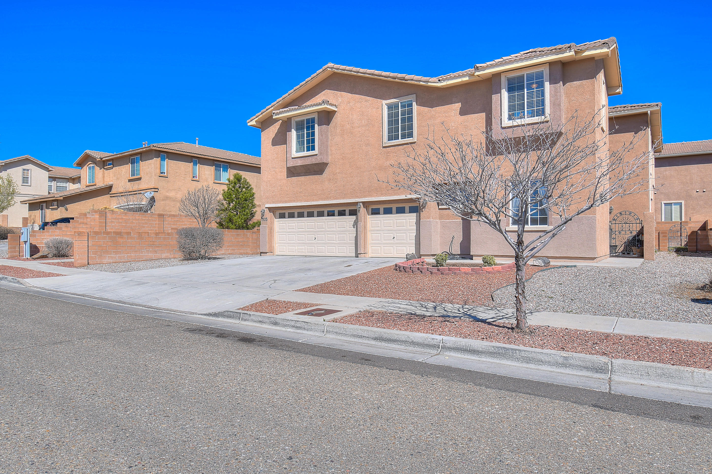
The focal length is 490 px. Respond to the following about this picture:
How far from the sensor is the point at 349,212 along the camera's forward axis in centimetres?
2102

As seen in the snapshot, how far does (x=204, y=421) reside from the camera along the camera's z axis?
421 centimetres

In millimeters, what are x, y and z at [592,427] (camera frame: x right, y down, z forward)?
(2048, 1653, 4207)

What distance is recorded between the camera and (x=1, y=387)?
5.05m

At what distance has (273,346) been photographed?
728 centimetres

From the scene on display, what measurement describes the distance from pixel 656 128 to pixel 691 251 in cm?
610

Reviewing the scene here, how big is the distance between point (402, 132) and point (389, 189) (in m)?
2.37

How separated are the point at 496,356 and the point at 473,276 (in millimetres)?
6913

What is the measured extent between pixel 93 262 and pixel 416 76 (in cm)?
1491

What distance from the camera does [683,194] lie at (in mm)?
29359

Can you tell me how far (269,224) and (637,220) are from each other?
16.3m

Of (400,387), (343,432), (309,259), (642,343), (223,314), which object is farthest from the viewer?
(309,259)

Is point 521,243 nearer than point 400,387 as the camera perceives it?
No

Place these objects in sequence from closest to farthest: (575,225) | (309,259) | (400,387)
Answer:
1. (400,387)
2. (575,225)
3. (309,259)

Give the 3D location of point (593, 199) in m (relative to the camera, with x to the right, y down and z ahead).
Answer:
(3.37, -0.54, 6.89)

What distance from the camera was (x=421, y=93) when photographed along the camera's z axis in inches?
751

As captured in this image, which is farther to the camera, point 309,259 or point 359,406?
point 309,259

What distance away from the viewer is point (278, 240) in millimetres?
23312

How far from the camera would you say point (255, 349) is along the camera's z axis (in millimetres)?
7020

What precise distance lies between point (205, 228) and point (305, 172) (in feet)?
16.6

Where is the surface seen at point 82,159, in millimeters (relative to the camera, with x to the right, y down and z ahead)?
(-22160, -6295, 39344)

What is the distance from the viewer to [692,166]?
29.4 metres

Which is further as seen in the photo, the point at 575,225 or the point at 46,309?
the point at 575,225
